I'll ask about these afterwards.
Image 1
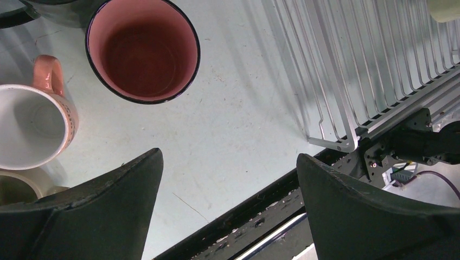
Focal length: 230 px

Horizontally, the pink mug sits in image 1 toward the left.
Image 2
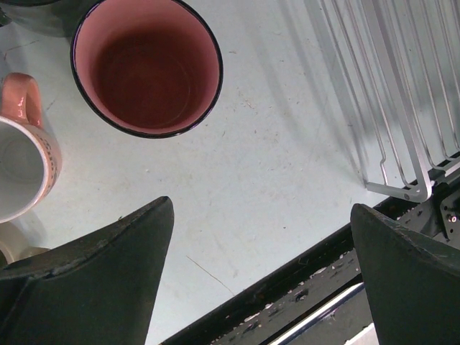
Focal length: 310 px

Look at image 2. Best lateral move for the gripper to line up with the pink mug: left.
